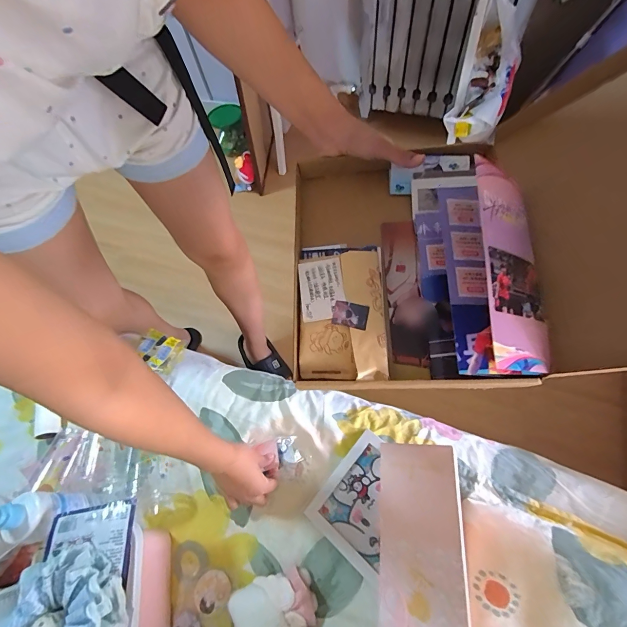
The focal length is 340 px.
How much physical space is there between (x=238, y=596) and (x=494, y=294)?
0.565 m

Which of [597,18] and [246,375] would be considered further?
[597,18]

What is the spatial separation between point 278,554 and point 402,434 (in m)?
0.285

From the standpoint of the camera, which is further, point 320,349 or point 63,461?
point 63,461

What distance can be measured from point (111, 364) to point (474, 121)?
1.188m

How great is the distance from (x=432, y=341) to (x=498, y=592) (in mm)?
361

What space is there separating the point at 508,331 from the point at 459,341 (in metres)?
0.045

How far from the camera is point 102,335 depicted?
12.05 inches

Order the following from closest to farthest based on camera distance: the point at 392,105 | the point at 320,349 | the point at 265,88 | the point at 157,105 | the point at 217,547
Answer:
1. the point at 320,349
2. the point at 265,88
3. the point at 157,105
4. the point at 217,547
5. the point at 392,105

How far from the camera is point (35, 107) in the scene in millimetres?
253

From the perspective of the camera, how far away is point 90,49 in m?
0.254

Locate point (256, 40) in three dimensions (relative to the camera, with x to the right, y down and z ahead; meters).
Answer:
(-0.066, -0.315, 0.396)

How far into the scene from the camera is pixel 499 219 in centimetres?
34.0

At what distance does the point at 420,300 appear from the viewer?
40.2 cm

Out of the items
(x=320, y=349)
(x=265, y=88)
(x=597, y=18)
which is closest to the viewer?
(x=320, y=349)

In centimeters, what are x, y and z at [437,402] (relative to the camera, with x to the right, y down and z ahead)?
(36.8, 26.4, 101.8)

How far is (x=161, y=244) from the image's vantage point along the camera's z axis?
137.6cm

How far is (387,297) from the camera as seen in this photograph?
0.421m

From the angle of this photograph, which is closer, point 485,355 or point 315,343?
point 485,355

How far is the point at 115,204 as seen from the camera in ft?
4.320

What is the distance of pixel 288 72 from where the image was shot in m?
0.414

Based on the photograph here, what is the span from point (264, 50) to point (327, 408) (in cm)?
56.4

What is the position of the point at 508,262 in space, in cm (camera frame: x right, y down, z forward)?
(18.8, -4.9, 33.1)
